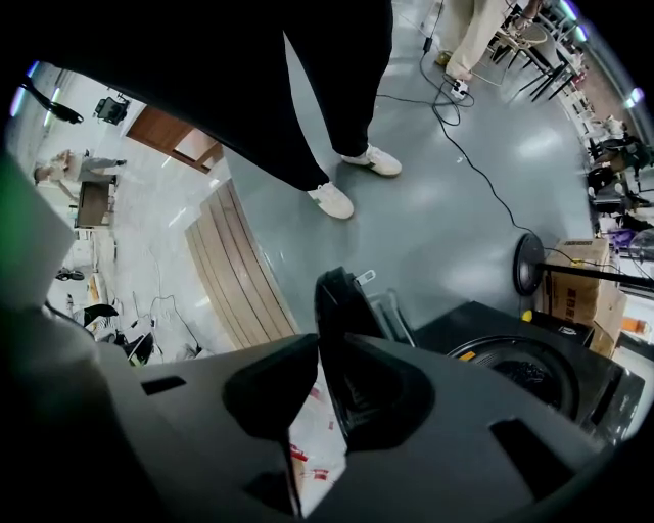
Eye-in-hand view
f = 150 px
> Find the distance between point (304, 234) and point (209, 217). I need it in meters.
0.680
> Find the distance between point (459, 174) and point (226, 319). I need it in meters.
1.683
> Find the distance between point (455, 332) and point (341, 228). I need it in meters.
0.674
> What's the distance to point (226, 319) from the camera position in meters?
0.929
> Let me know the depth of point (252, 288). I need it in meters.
0.833
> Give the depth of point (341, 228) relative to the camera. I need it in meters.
0.662
